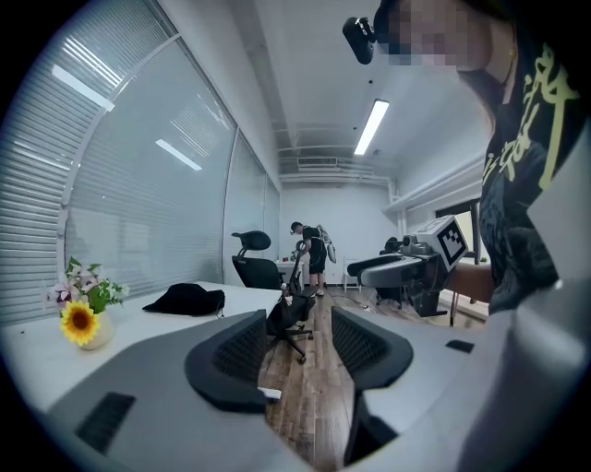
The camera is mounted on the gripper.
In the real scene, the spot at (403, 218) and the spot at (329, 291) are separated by 2.51 metres, point to point.
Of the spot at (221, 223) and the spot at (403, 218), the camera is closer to the spot at (221, 223).
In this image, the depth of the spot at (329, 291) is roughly 2.98 metres.
